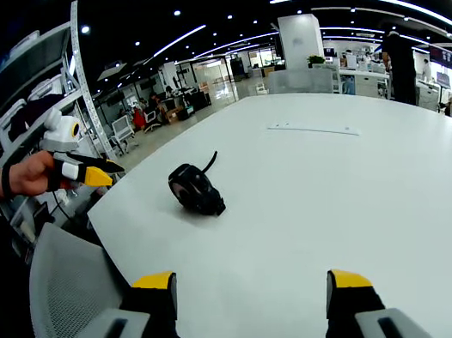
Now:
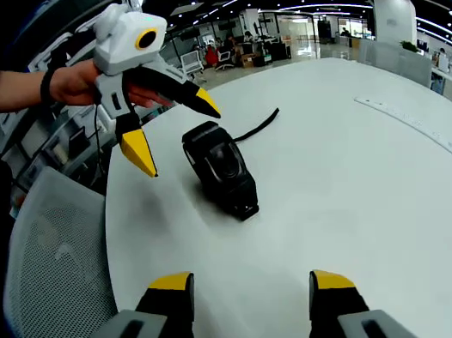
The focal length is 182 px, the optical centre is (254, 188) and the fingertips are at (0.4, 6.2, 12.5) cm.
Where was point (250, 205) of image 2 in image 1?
[220, 204]
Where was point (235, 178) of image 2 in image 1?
[208, 191]
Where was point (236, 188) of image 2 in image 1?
[210, 196]
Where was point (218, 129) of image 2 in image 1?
[191, 166]
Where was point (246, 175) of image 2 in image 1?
[212, 188]
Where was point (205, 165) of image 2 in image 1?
[191, 187]
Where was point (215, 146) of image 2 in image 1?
[194, 173]
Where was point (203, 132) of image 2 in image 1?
[183, 169]
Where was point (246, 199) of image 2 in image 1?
[216, 201]
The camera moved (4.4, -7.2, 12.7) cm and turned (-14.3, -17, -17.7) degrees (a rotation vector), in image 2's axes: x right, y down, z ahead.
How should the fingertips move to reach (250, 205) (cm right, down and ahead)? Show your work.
Match in image 1: (220, 204)
Lens distortion: small
With the camera's turn undone = (220, 204) rotated by (14.3, 17, 17.7) degrees = (278, 156)
Parallax in y = 156 - 205 = -49 px
Pixels from centre = 156 - 188 = -32 px
Depth = (focal length × move down - pixels from centre × move ahead) / parallax = (182 × (-7.2) - (-32) × 12.7) / (-49) = (-1310.4 - (-406.4)) / (-49) = -904 / (-49) = 18.4 cm
Right of the camera = (x - centre x) × depth / focal length = (250 - 254) × 18.4 / 182 = -0.4 cm
Down from the camera = (y - centre y) × depth / focal length = (205 - 188) × 18.4 / 182 = 1.7 cm
Offset = (right, down, depth) - fingertips = (-0.4, 1.7, 18.4) - (0.4, 6.2, 12.5) = (-0.8, -4.5, 5.9) cm
Between the fingers? no
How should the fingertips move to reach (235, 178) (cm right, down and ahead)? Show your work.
Match in image 1: (208, 191)
Lens distortion: small
With the camera's turn undone = (208, 191) rotated by (14.3, 17, 17.7) degrees = (270, 140)
Parallax in y = 140 - 178 = -38 px
Pixels from centre = 140 - 188 = -48 px
Depth = (focal length × move down - pixels from centre × move ahead) / parallax = (182 × (-7.2) - (-48) × 12.7) / (-38) = (-1310.4 - (-609.6)) / (-38) = -700.8 / (-38) = 18.4 cm
Right of the camera = (x - centre x) × depth / focal length = (235 - 254) × 18.4 / 182 = -1.9 cm
Down from the camera = (y - centre y) × depth / focal length = (178 - 188) × 18.4 / 182 = -1.0 cm
Offset = (right, down, depth) - fingertips = (-1.9, -1.0, 18.4) - (0.4, 6.2, 12.5) = (-2.3, -7.2, 5.9) cm
Between the fingers? no
